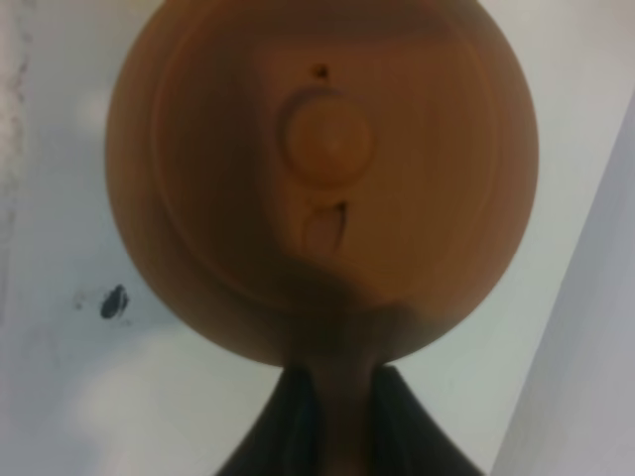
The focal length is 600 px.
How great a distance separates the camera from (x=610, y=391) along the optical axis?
0.457 meters

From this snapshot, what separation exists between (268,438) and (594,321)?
0.432m

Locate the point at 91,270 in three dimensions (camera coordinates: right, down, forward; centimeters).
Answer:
(-7.2, 1.0, 19.2)

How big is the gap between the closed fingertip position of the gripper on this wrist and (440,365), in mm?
266

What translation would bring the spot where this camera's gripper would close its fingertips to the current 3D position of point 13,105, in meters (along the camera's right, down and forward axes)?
(-0.082, -0.065, 0.038)

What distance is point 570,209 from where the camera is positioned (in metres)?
0.407

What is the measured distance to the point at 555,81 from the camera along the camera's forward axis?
1.097 ft

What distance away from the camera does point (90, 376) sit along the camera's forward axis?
207mm

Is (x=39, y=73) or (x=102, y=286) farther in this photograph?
(x=102, y=286)

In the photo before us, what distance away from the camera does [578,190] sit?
40.6cm

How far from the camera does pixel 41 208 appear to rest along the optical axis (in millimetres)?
174

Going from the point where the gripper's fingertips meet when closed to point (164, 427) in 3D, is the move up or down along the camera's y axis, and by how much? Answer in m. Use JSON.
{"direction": "down", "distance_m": 0.045}

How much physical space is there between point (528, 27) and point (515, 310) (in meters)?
0.193

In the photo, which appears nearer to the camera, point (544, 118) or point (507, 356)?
point (544, 118)

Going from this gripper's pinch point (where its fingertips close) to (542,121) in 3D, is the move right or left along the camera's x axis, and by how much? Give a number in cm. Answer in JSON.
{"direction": "right", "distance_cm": 12.2}

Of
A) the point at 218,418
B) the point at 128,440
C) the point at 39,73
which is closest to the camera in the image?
the point at 39,73

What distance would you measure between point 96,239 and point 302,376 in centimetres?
10.6

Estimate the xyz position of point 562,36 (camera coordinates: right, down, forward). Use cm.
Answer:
(12.9, -10.8, 32.5)

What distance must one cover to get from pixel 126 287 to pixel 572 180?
30.3 centimetres

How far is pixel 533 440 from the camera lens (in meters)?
0.510

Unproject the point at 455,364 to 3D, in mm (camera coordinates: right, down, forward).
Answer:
(86, 79, 385)

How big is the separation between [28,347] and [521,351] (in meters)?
0.355

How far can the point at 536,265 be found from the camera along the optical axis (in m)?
0.406

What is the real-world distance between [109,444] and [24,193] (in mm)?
105

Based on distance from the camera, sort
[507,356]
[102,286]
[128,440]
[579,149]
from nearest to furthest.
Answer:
1. [102,286]
2. [128,440]
3. [579,149]
4. [507,356]

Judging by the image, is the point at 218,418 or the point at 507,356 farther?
the point at 507,356

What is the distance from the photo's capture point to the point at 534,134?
1.110 feet
